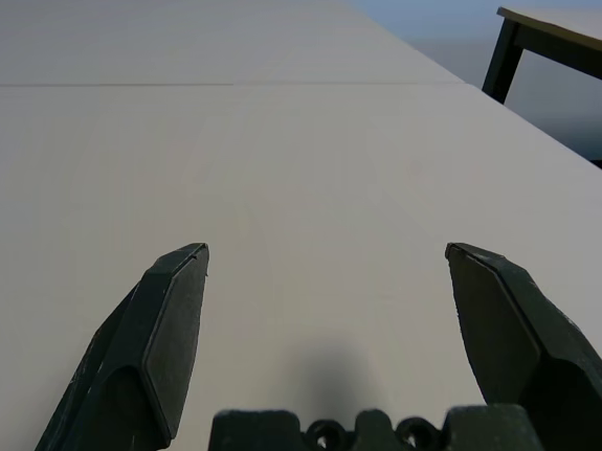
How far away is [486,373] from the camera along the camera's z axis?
9.7 cm

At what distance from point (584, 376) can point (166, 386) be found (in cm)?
7.9

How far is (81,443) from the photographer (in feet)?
0.198

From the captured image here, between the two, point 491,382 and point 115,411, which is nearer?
point 115,411

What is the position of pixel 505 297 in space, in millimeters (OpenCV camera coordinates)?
(46, 16, 93)

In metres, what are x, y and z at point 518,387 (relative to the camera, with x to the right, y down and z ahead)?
(0.045, 0.033, 0.084)

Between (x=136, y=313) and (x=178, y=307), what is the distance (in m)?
0.012

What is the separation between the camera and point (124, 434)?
72 mm

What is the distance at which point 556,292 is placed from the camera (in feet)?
0.683

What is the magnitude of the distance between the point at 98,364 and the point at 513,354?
3.27 inches

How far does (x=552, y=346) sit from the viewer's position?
0.255 feet

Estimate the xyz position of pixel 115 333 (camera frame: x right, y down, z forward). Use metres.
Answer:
(-0.036, 0.021, 0.079)

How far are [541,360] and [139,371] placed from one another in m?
0.075

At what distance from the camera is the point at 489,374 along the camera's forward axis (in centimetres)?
9.6

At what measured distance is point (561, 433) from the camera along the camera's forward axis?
2.97 inches

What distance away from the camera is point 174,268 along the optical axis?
0.323ft

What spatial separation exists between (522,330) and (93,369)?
84mm

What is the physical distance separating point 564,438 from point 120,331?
0.282 feet

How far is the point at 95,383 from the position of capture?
68mm

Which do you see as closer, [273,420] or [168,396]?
[273,420]
